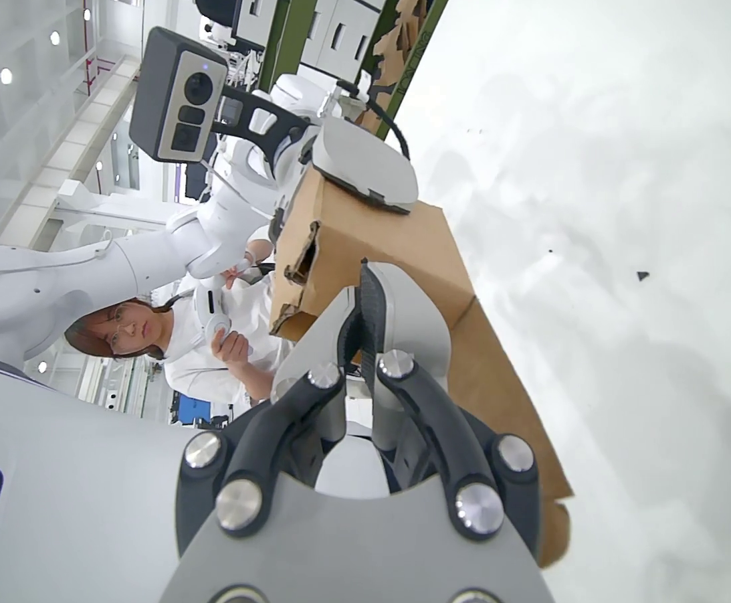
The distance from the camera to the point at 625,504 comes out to 22.9 cm.
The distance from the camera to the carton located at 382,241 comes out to 13.8 cm.
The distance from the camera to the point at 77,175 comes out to 430.7 cm.
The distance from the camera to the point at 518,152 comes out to 32.4 cm.
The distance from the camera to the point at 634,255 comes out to 22.9 cm.
